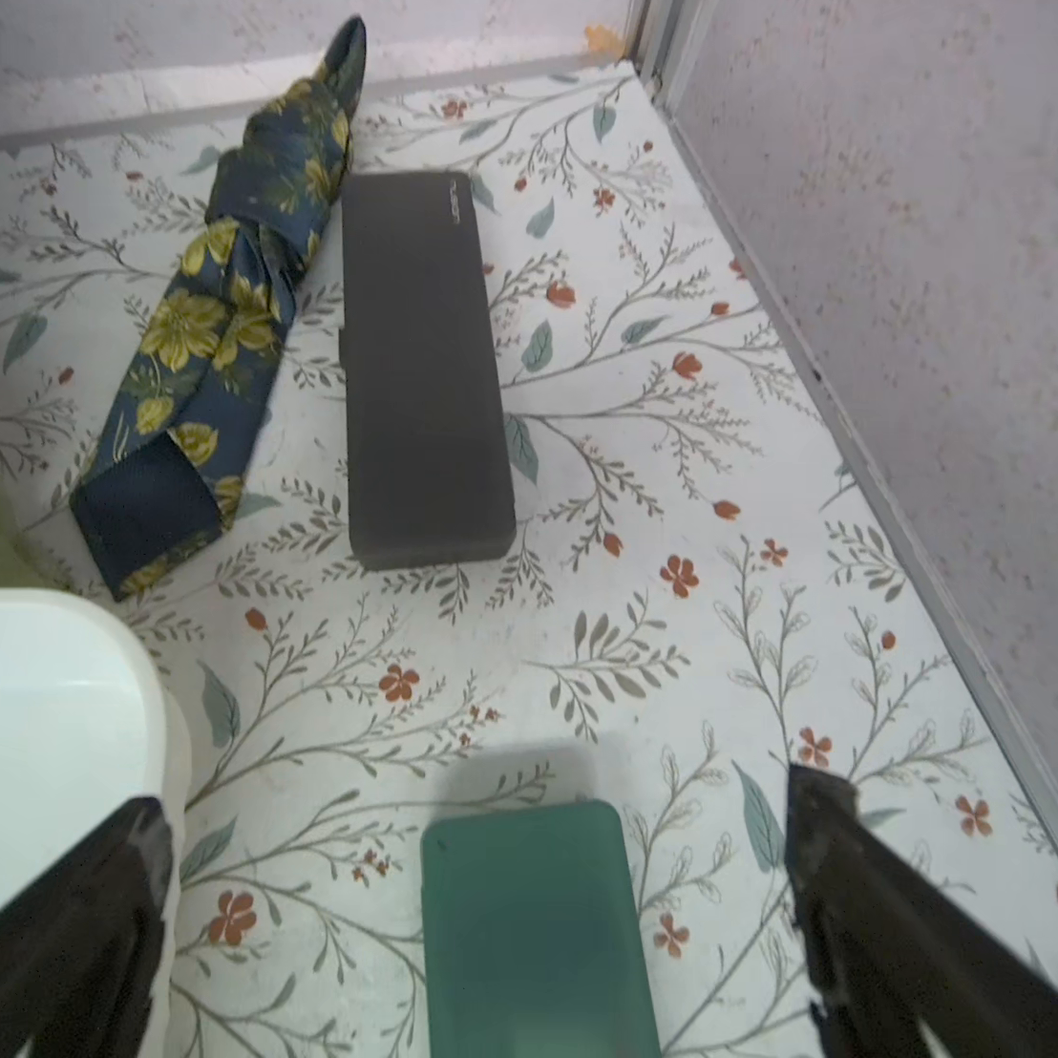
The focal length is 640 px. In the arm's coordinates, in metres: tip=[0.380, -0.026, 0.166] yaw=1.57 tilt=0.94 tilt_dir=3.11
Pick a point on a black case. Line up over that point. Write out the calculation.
Black case: at (425, 415)
Going straight down, the gripper lands at: (462, 832)
Offset right in the image ≈ -0.020 m
Offset up in the image ≈ 0.152 m
Image right, in the arm's axes = (cos(yaw), sin(yaw)) = (cos(1.57), sin(1.57)) = (0.001, 1.000)
Image up, in the arm's axes = (-sin(yaw), cos(yaw)) = (-1.000, 0.001)
Move = offset right · image right + offset up · image up = -0.020 · (0.001, 1.000) + 0.152 · (-1.000, 0.001) = (-0.152, -0.020) m
Target = tip + move = (0.380, -0.026) + (-0.152, -0.020) = (0.228, -0.046) m
Length of the move = √((-0.152)² + (-0.020)²) = 0.153 m
Lined up already (within 0.02 m)? 0.153 ≥ 0.02, so no
